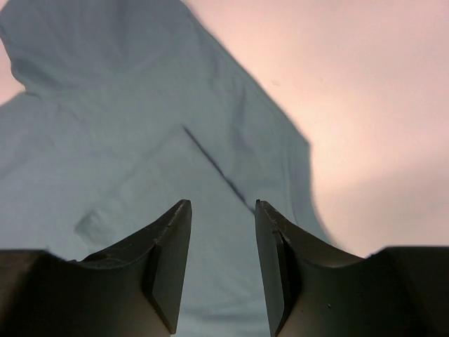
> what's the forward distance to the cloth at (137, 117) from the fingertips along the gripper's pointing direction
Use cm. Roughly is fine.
about 17 cm
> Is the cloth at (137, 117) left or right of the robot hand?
left
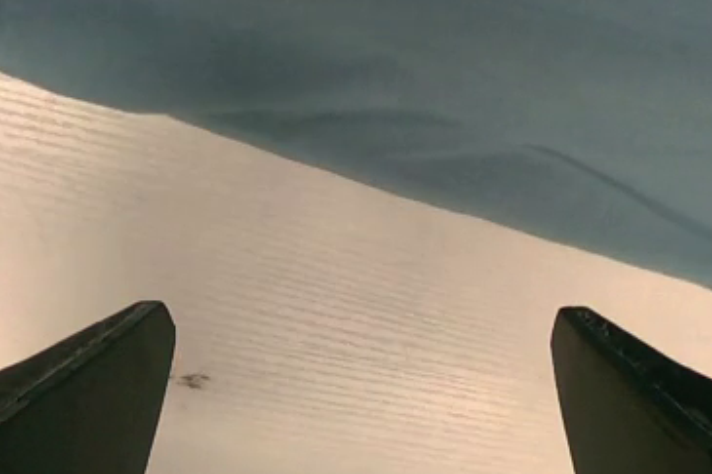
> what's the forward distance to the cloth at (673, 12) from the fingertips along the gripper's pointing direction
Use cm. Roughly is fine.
about 10 cm
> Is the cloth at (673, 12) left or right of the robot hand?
right
